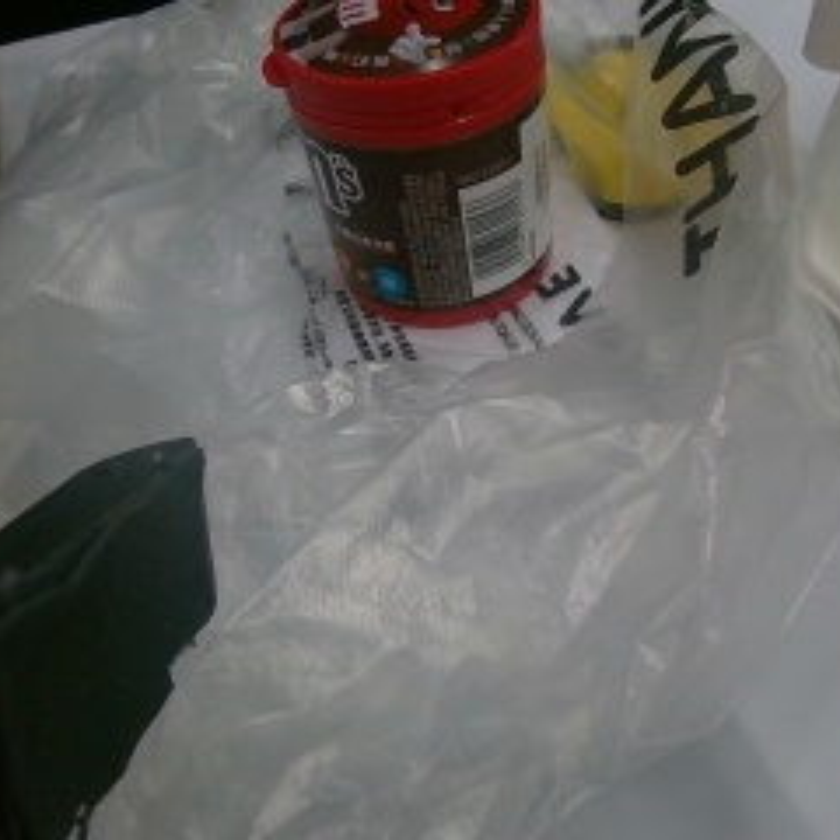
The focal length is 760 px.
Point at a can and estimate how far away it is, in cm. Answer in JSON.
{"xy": [407, 78], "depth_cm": 16.0}
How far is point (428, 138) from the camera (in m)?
0.169
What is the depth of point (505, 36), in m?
0.167
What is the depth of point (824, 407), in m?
0.135
